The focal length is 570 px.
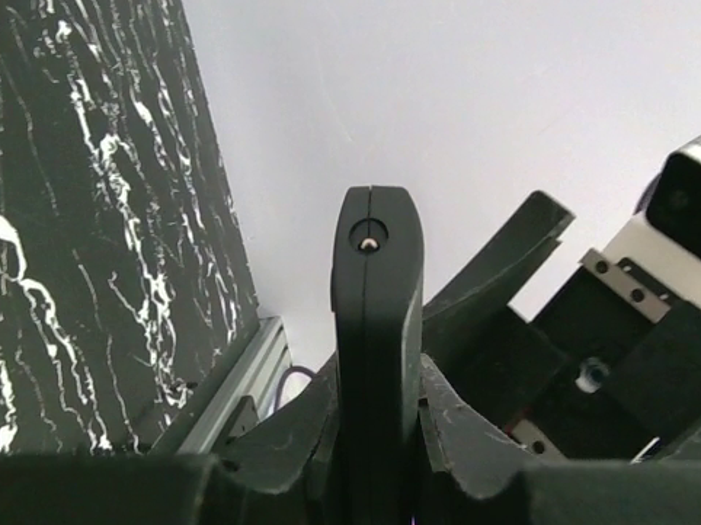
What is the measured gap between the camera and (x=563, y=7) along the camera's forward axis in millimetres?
674

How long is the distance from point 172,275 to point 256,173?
289 mm

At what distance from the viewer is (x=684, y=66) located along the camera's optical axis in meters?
0.675

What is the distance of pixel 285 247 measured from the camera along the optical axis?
0.773 m

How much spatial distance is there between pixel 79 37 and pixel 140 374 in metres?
0.240

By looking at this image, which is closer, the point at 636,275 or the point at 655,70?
the point at 636,275

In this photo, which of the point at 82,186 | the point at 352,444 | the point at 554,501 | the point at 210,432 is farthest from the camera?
the point at 210,432

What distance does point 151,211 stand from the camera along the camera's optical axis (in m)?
0.473

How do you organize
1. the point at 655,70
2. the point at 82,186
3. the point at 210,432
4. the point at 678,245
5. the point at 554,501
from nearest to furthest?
the point at 554,501 < the point at 678,245 < the point at 82,186 < the point at 210,432 < the point at 655,70

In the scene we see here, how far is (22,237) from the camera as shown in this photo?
0.315m

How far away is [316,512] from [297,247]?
0.703 meters

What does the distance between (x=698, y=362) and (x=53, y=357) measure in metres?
0.320

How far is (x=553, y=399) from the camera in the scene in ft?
0.802

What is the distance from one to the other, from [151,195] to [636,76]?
58.1cm

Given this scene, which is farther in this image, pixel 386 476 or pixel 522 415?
pixel 522 415

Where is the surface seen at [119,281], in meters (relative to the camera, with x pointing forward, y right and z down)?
(0.405, -0.160, 0.014)

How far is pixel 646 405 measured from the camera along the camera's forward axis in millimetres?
216

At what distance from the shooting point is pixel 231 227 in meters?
0.669

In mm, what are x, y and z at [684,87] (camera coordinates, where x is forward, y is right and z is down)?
(681, 413, -216)

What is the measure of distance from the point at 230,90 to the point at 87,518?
29.11 inches

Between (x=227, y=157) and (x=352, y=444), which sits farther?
(x=227, y=157)

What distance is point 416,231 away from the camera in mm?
86

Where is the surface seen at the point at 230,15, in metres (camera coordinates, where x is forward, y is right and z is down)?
(0.703, -0.143, -0.296)
